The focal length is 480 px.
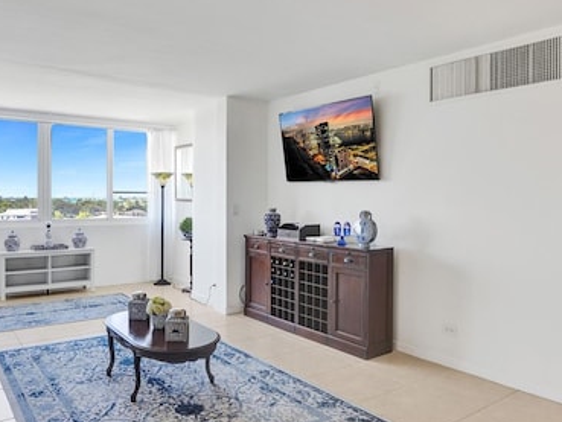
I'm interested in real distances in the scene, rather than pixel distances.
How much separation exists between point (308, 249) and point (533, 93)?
2348 mm

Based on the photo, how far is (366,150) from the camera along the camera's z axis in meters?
4.57

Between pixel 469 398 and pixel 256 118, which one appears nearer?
pixel 469 398

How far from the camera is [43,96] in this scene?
218 inches

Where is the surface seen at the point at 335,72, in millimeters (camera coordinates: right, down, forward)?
(520, -1324, 4496)

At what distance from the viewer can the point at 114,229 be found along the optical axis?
7.24m

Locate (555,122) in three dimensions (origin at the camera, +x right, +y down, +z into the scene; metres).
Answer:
(1.88, -0.61, 3.30)

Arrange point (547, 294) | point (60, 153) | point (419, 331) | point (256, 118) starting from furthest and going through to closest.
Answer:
1. point (60, 153)
2. point (256, 118)
3. point (419, 331)
4. point (547, 294)

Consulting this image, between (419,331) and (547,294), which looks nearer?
(547,294)

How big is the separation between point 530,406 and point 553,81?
7.25ft

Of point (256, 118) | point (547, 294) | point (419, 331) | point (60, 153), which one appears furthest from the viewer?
point (60, 153)

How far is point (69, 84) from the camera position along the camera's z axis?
4.93 meters

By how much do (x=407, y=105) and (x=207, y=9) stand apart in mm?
2113

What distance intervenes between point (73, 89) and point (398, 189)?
11.9 ft

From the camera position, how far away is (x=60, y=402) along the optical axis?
126 inches

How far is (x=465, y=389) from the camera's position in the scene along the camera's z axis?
3534 millimetres

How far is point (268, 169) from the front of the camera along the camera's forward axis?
5901mm

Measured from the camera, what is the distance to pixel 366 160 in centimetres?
459

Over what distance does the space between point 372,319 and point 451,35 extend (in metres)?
2.37

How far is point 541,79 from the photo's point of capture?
336 centimetres

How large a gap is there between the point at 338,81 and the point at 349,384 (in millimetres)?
2915

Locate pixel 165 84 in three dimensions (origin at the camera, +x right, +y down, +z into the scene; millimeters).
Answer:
(-1210, -1324, 4897)
